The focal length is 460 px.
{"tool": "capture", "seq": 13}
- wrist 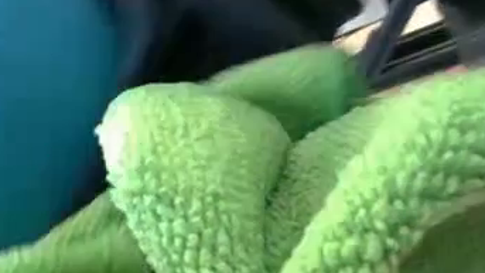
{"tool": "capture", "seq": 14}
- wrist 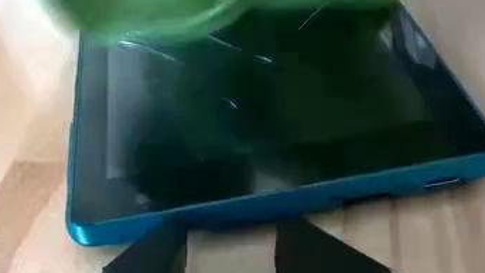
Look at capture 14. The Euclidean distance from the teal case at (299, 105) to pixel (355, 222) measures 4 centimeters.
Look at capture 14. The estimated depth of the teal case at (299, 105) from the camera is 13 centimeters.
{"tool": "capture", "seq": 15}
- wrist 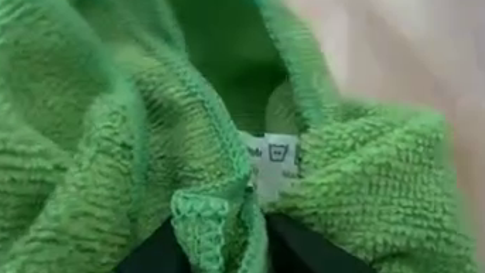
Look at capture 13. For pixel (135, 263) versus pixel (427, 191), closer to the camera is pixel (427, 191).
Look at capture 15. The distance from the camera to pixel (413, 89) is 16 centimeters.
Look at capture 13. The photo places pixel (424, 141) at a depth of 7 centimeters.
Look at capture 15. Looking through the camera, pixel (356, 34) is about 18 centimeters away.
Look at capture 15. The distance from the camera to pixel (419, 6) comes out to 20 centimeters.
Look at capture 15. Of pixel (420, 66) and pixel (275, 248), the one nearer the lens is pixel (275, 248).
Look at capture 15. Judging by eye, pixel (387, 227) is 10 centimeters from the camera.
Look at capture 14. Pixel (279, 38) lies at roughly 15 centimeters from the camera.
